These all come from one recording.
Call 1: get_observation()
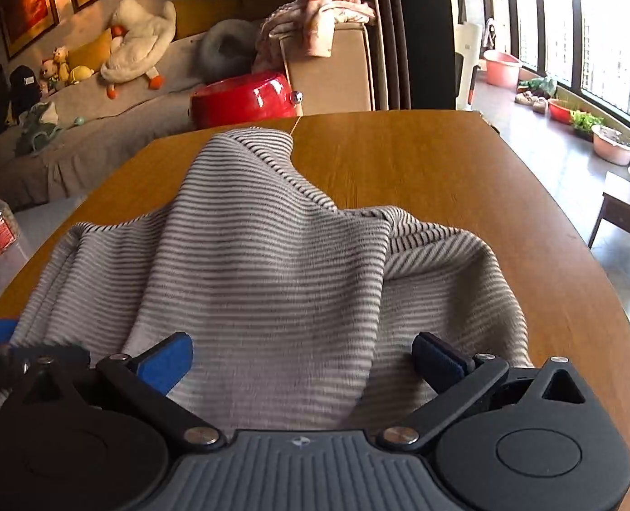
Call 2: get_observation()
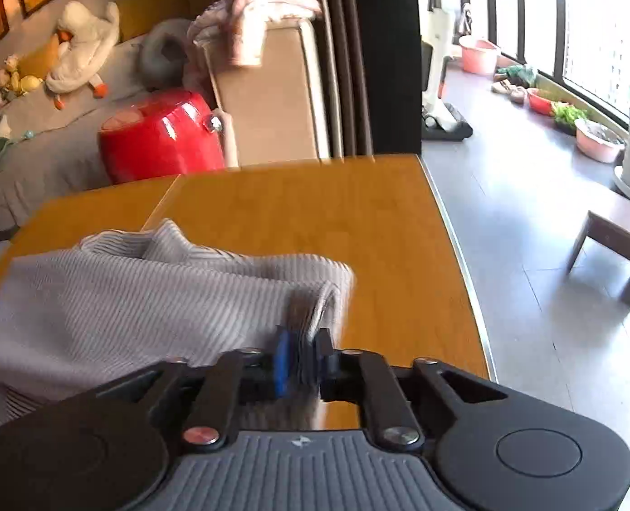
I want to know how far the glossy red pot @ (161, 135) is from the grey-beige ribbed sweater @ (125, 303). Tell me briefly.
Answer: Just about 48.6cm.
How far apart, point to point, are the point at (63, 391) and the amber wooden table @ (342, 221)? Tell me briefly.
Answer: Around 22.4cm.
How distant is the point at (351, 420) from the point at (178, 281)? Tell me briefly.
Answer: approx 11.1cm
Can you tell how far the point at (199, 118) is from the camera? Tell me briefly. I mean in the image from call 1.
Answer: 68.3cm from the camera.
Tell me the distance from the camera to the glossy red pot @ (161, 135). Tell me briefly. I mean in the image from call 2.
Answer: Depth: 53.6cm.
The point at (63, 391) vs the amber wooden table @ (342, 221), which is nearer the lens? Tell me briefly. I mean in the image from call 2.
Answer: The point at (63, 391), it seems.
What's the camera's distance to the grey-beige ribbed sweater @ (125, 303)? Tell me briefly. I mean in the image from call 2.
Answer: 15.4cm from the camera.
